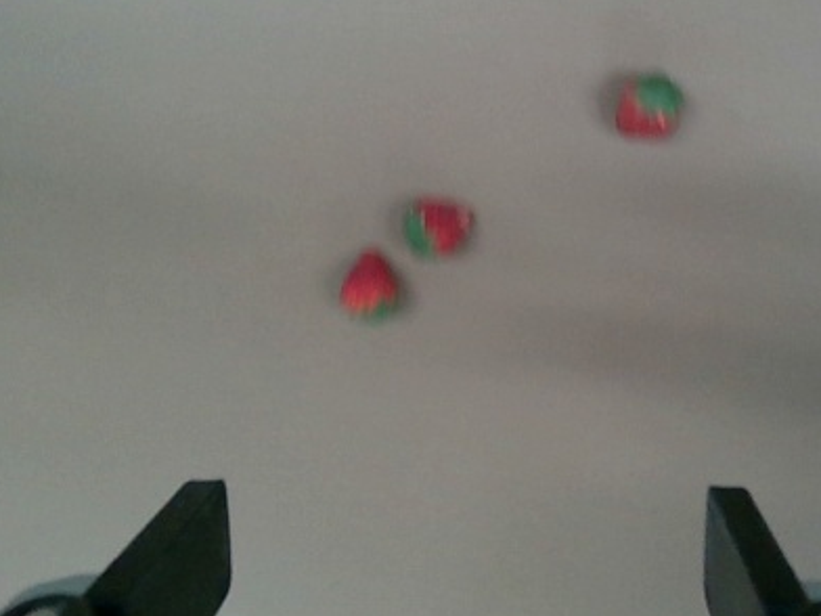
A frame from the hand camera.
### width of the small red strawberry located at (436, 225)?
Approx. 3.4 cm.

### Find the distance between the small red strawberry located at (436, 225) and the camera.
Approx. 42.5 cm.

